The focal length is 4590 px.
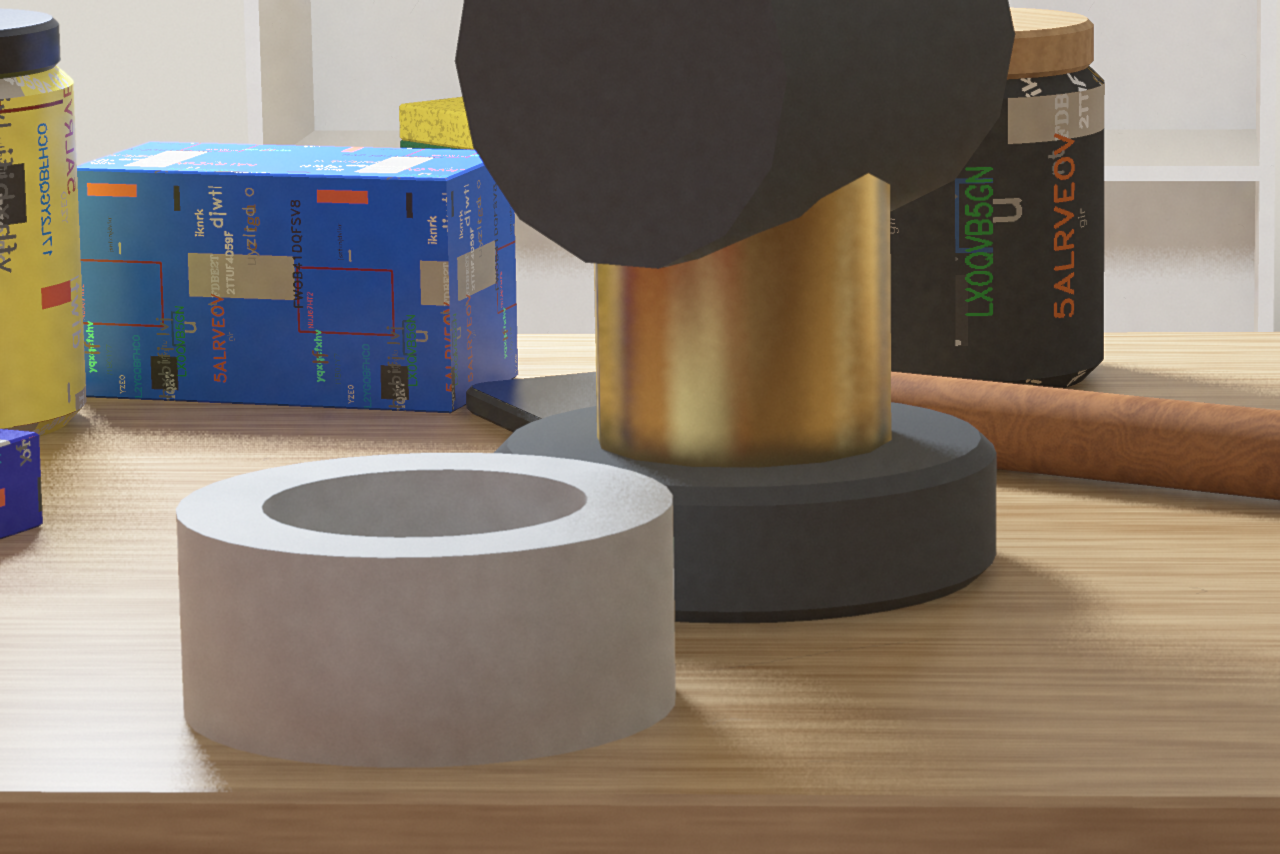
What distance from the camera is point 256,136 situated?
3.225 m

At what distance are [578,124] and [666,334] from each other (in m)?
0.059

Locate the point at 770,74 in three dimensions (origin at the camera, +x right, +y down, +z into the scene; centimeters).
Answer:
(3.2, -8.6, 111.3)

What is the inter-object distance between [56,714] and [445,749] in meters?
0.107

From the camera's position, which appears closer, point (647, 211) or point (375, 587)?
point (375, 587)

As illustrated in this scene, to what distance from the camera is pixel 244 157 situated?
1.467 m

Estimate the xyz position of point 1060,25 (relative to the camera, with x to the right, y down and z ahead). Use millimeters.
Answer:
(131, -125, 1431)

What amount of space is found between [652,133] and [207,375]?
1.138ft

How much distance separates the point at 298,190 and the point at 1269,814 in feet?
1.733

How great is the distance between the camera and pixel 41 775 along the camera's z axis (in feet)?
3.345

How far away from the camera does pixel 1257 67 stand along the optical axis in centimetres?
327.3

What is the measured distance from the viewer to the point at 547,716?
102.6 centimetres

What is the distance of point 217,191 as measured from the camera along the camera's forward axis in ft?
4.710

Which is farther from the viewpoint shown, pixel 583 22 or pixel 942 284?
pixel 942 284

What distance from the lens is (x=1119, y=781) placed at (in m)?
1.000

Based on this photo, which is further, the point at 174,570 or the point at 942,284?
the point at 942,284

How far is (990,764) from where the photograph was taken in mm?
1015

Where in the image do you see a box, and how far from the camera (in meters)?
[296,276], 1.433 meters
